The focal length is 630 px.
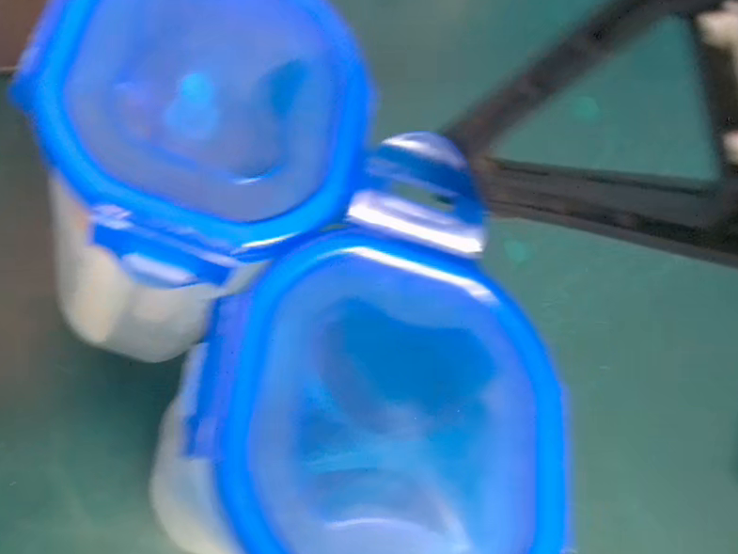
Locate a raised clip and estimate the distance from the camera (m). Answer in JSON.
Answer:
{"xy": [423, 180], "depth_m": 0.160}

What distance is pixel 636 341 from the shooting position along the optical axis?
384 mm

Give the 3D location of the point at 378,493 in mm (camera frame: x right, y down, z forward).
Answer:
(0, 43, 141)

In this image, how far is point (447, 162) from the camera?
159 mm

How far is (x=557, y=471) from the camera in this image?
0.506ft

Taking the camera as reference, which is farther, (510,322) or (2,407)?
(2,407)

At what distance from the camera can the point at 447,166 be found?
159 mm

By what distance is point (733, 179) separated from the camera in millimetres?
128

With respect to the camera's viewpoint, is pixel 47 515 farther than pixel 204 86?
Yes

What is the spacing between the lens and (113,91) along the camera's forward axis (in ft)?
0.45

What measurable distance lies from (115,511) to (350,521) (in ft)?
0.47

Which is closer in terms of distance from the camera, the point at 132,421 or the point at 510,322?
the point at 510,322

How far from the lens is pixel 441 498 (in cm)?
14.6

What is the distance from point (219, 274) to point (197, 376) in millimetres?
22

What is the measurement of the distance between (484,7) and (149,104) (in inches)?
12.69

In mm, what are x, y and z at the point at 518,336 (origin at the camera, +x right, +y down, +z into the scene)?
(32, 13, 159)

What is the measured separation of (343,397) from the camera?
144mm

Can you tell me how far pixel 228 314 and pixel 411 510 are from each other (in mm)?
54
